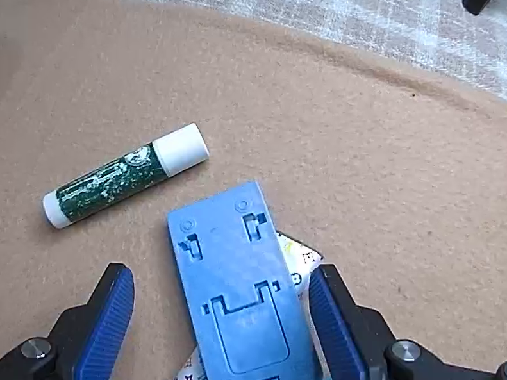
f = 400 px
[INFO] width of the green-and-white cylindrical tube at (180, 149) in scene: 1.6 centimetres
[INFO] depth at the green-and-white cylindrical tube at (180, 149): 15.3 centimetres
